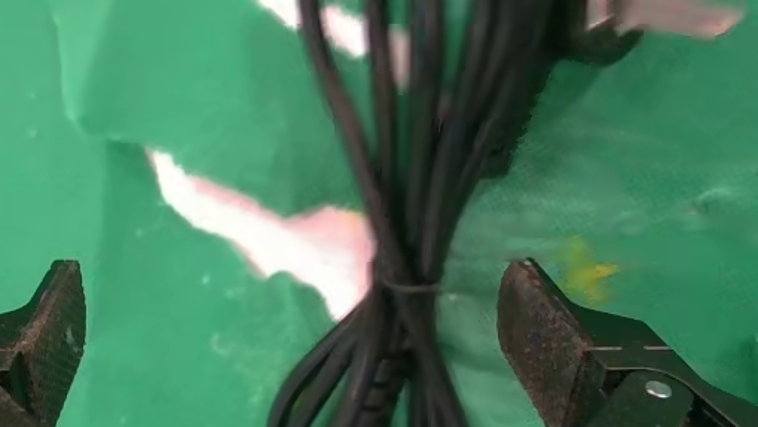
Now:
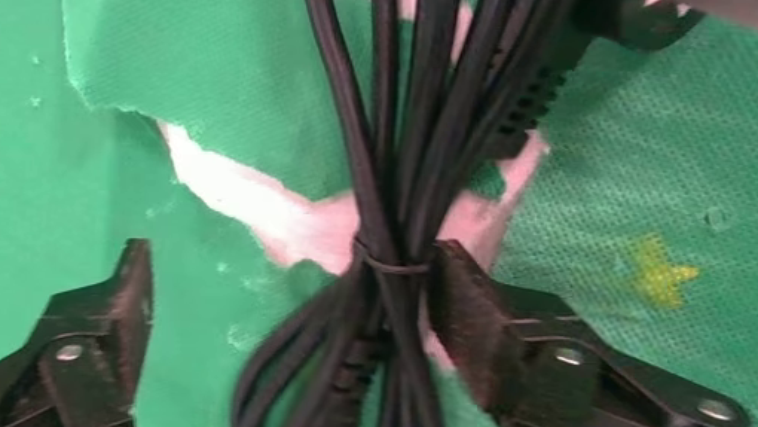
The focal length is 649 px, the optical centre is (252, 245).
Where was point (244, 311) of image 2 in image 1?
[227, 320]
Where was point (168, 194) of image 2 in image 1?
[156, 214]
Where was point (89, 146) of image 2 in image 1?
[83, 173]
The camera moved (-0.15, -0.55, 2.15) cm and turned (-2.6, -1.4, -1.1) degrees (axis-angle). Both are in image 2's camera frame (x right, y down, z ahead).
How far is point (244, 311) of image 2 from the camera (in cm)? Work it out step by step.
Match in image 1: (227, 320)
Lens distortion: small
With the camera's turn undone = (227, 320) rotated by (2.6, 1.4, 1.1) degrees = (242, 290)
Shift in y = 290 − 311 = -21 px
Pixels from centre = 290 − 245 = 45 px
Depth = (focal length × move down − pixels from centre × move ahead) / shift = (649 × (-0.55) − 45 × 2.15) / (-21) = (-356.95 − 96.75) / (-21) = -453.7 / (-21) = 21.6 cm
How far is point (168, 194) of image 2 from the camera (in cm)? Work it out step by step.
Match in image 1: (156, 214)
Lens distortion: small
With the camera's turn undone = (156, 214) rotated by (2.6, 1.4, 1.1) degrees = (173, 183)
Shift in y = 183 − 194 = -11 px
Pixels from centre = 183 − 245 = -62 px
Depth = (focal length × move down − pixels from centre × move ahead) / shift = (649 × (-0.55) − (-62) × 2.15) / (-11) = (-356.95 − (-133.3)) / (-11) = -223.65 / (-11) = 20.3 cm
